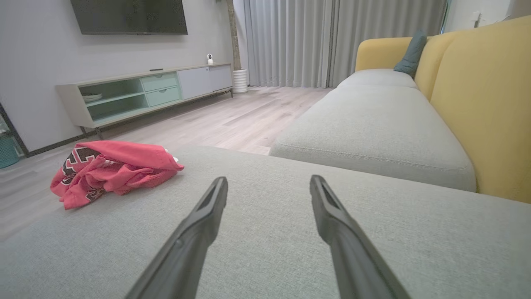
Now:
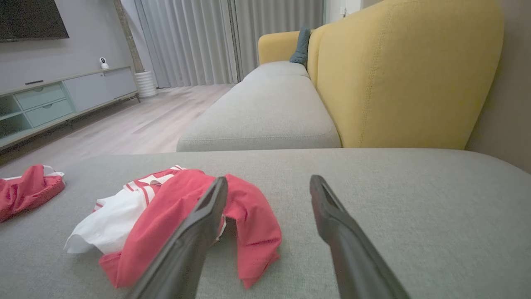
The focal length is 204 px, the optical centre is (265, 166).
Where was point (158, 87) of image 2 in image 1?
[249, 84]
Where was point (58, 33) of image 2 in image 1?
[180, 30]
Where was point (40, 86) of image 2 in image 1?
[160, 73]
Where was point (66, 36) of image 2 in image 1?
[186, 33]
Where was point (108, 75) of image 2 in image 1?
[212, 70]
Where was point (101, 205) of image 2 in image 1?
hidden
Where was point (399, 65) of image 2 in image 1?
out of view
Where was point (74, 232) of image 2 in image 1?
hidden
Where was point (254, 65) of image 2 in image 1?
[348, 71]
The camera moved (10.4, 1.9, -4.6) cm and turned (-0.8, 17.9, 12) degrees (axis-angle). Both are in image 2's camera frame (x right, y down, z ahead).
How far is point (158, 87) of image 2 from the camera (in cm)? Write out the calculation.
Same point in image 1: (249, 84)
Lens distortion: small
Corrected for the turn = (249, 84) rotated by (0.8, -17.9, -12) degrees = (162, 86)
Shift in x = 162 - 158 = 4 px, too small to triangulate
Depth by eye: about 389.4 cm
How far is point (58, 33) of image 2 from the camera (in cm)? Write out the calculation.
Same point in image 1: (180, 30)
Lens distortion: too large to triangulate
Depth by eye: about 203.6 cm
